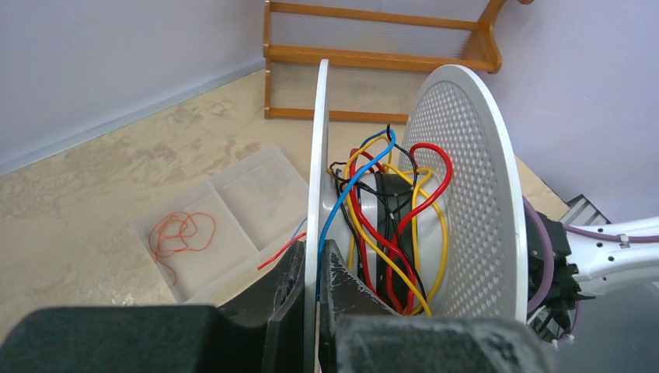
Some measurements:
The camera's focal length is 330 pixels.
* **viewer distance to the surface at x=507, y=87:** 80.1 cm.
* **estimated depth of the tray seen at x=260, y=179:** 67.9 cm.
* **measured depth of the surface at x=18, y=203:** 58.7 cm.
